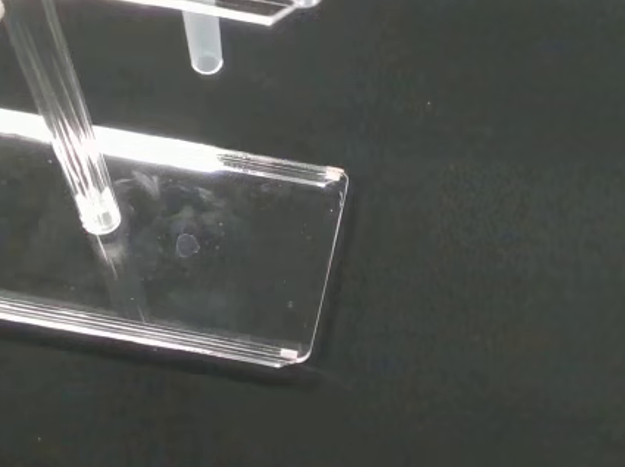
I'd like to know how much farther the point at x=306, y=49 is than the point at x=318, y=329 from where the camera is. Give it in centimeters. 8.3 cm.
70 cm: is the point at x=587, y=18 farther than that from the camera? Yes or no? No.
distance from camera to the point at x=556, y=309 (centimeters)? 37.2 cm.
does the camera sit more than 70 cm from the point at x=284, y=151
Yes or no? No.
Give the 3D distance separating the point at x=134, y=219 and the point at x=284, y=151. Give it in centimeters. 7.5 cm.
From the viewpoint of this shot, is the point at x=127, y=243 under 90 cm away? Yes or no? Yes.
